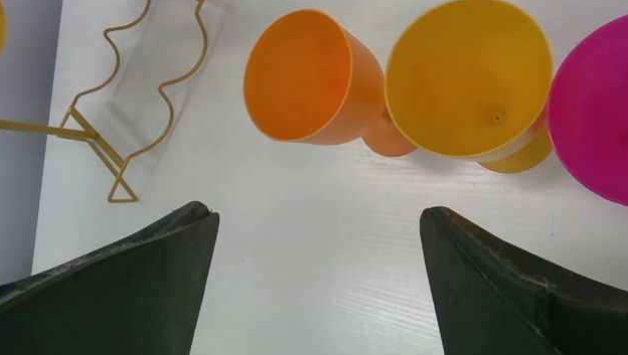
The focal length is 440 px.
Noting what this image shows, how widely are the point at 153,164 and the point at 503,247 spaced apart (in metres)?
0.55

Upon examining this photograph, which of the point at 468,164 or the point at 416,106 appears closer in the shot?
the point at 416,106

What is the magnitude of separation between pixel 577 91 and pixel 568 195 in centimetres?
16.4

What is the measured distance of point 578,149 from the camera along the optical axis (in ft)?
0.65

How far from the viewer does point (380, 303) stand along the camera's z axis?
40.8 cm

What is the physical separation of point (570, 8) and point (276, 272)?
1.207 ft

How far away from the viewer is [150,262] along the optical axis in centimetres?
9.7

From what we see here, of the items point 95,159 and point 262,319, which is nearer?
point 262,319

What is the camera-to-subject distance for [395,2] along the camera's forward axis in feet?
1.35

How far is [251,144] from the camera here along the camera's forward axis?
500mm

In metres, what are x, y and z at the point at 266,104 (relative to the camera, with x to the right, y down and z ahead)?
(-0.033, -0.051, 0.297)

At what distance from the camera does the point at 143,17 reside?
61.6cm

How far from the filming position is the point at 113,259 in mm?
91

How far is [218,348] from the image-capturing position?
51.1cm

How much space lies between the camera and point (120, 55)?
2.098 feet

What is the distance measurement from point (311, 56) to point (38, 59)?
678 mm

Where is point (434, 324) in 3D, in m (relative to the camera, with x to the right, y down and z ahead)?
(0.105, 0.128, 0.381)

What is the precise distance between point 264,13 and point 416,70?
0.31 metres

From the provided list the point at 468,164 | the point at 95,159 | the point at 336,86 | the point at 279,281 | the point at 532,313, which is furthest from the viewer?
the point at 95,159

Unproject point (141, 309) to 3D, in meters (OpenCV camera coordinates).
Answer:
(-0.036, 0.028, 0.093)

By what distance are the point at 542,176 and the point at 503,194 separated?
0.03 metres

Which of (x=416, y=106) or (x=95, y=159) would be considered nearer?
(x=416, y=106)

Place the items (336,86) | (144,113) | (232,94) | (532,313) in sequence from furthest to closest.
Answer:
(144,113) → (232,94) → (336,86) → (532,313)
